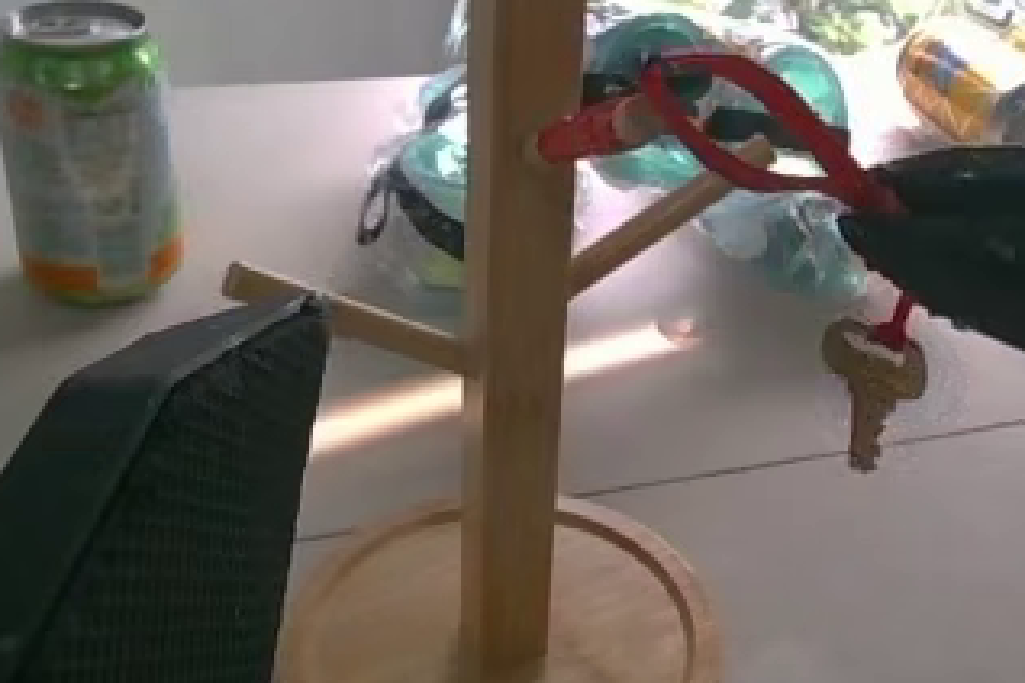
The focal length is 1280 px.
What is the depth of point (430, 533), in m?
0.383
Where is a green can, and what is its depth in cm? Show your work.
Position in the image: (85, 153)
Edge pixels: (69, 2), (103, 303)
Apparent span = sqrt((103 - 69)**2 + (303 - 2)**2) = 303 px
Physical span ~ 11.6 cm
Depth = focal length * physical span / apparent span = 1280 * 11.6 / 303 = 49.0 cm
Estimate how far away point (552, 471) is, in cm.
31.9
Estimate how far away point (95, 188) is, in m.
0.477
